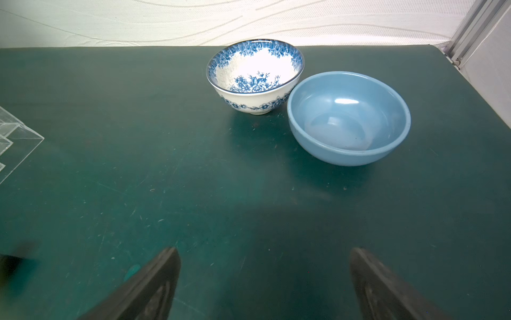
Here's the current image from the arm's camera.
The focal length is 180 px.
If the gripper moves 0.07 m in the direction it points, is it still short of the plain blue bowl seen at (350,120), or not?

yes

Which direction, left or right, aligns the end effector with the plain blue bowl seen at (350,120)? Tell me briefly.

Should be right.

Find the depth of the blue-and-white bowl seen at (254,71). Tell me briefly.

The camera is 0.268 m from the blue-and-white bowl seen at (254,71).

Is the gripper lined up with the blue-and-white bowl seen at (254,71) to within 0.04 m?

no

Where is the plain blue bowl seen at (350,120) vertically relative to where my hand is pointing, in the wrist camera image? Tell me briefly.

0.022 m up in the tool frame.

